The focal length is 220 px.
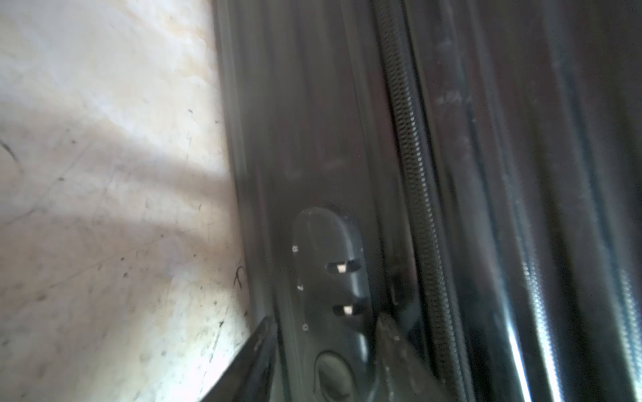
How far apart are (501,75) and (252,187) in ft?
0.398

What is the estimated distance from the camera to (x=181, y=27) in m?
0.130

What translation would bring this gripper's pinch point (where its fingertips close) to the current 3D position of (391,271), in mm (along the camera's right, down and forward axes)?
(29, -21, 1)

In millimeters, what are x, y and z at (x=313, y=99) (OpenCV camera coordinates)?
(-5, -46, 112)

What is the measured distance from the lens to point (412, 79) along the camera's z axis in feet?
0.286

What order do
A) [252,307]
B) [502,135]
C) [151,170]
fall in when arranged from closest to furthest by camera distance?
[502,135] → [151,170] → [252,307]

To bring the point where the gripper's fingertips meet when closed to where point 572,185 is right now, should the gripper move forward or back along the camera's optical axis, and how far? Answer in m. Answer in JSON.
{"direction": "back", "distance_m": 0.019}

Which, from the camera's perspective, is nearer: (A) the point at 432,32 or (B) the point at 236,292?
(A) the point at 432,32

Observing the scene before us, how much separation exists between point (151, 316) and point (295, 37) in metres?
0.142

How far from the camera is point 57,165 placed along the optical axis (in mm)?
81

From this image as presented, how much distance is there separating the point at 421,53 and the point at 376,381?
0.116 meters

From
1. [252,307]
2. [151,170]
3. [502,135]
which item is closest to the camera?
[502,135]

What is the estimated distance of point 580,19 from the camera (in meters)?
0.076

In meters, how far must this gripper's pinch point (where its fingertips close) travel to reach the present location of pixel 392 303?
0.031

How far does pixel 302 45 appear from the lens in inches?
4.62

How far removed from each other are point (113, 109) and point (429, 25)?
13.6 centimetres

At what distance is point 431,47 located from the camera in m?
0.086

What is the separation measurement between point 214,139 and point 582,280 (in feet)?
0.581

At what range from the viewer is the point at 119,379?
0.085 meters

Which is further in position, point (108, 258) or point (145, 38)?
point (145, 38)

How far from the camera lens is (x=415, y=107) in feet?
0.286

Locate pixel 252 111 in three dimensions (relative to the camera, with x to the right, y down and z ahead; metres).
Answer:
(-0.041, -0.047, 0.130)

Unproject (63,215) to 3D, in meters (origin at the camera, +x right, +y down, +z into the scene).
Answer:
(-0.093, 0.006, 0.080)

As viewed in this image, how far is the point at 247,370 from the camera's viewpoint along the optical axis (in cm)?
6.6

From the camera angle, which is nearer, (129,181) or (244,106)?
(129,181)

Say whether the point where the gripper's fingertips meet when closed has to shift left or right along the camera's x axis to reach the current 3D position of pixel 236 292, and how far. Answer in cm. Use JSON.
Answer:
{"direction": "left", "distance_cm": 5.2}

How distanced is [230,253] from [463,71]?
0.461ft
